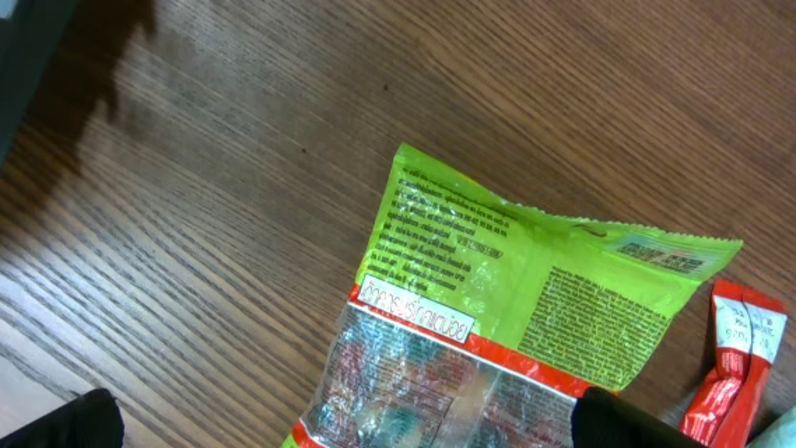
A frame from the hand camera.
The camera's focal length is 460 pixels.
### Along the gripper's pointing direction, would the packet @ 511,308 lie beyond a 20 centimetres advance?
Nope.

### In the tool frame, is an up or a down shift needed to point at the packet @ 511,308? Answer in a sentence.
To aim directly at the packet @ 511,308, the end effector must shift, in its own frame, down.

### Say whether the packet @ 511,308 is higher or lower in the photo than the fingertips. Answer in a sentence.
In the photo, the packet @ 511,308 appears higher than the fingertips.

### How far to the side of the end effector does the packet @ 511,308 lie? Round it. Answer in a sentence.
The left/right gap between the gripper fingers and the packet @ 511,308 measures 0.07 metres to the right.

